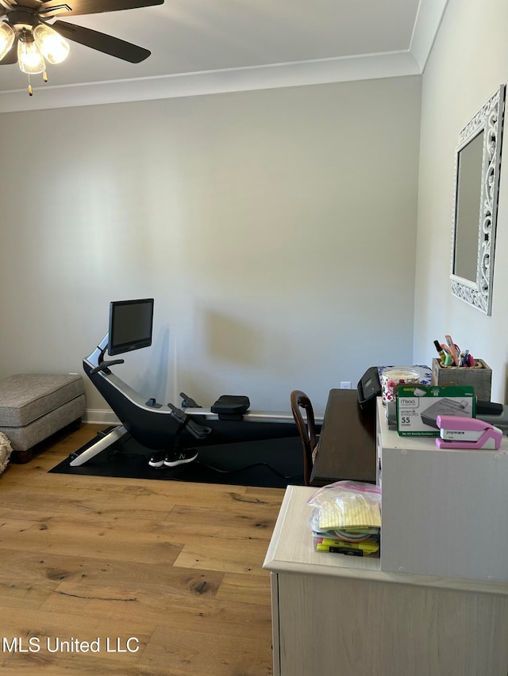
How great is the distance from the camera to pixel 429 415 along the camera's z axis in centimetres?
101

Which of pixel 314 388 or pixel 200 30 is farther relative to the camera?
pixel 314 388

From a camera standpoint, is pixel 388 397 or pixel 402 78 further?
pixel 402 78

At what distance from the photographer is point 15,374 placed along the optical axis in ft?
13.5

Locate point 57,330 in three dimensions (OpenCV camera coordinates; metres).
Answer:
(-1.64, -0.07, 4.01)

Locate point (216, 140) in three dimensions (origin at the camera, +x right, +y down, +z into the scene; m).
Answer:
(-0.28, -1.46, 3.54)

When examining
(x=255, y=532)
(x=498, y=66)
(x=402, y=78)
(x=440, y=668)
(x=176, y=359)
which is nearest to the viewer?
(x=440, y=668)

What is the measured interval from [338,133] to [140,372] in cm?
237

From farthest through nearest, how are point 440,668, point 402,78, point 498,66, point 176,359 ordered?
point 176,359 > point 402,78 > point 498,66 > point 440,668

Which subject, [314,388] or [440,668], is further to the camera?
[314,388]

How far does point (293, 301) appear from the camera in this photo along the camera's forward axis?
3.62m

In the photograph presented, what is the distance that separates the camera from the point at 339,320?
3.57 metres

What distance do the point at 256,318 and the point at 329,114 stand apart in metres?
1.54

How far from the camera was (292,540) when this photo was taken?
1.18 metres

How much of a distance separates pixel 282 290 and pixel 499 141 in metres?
2.27

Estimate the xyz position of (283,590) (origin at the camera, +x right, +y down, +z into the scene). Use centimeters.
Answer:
(7, 58, 110)

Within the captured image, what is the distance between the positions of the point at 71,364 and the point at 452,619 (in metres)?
3.60

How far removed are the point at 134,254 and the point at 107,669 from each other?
284 centimetres

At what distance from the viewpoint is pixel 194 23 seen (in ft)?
8.77

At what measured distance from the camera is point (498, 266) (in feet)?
4.66

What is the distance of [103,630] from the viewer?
1.80 metres

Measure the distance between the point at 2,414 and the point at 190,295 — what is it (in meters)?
1.56

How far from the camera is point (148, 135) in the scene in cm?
362
